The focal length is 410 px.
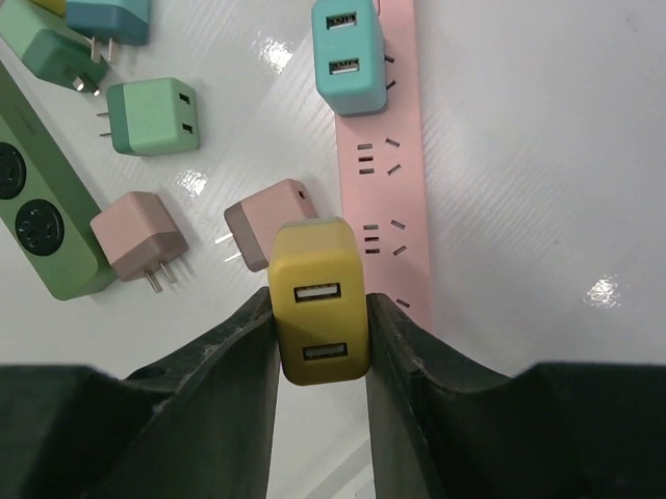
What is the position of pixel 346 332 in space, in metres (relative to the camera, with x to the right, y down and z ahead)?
(0.004, 0.024, 0.113)

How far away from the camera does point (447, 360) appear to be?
0.08 meters

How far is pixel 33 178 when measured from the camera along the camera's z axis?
0.26 metres

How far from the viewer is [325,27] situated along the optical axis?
0.17m

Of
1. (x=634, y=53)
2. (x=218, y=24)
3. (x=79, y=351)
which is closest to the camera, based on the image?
(x=634, y=53)

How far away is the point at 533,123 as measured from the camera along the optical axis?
0.717 ft

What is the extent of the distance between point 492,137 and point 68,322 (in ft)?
1.03

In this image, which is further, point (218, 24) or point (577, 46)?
point (218, 24)

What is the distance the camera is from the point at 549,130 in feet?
0.71

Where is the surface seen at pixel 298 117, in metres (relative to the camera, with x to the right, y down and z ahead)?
(-0.019, -0.077, 0.245)

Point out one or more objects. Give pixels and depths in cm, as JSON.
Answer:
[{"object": "pink power strip", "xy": [380, 156], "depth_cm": 21.1}, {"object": "yellow two-port USB plug", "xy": [317, 297], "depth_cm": 11.2}, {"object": "teal plug", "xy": [349, 52], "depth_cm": 16.4}]

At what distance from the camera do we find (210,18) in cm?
25.0

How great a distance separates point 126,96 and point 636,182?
0.942 feet

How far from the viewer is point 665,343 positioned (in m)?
0.22

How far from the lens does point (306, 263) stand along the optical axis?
0.356 ft

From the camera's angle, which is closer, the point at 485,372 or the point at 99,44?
the point at 485,372

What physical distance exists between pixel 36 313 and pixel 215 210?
0.557ft

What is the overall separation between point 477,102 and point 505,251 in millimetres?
84
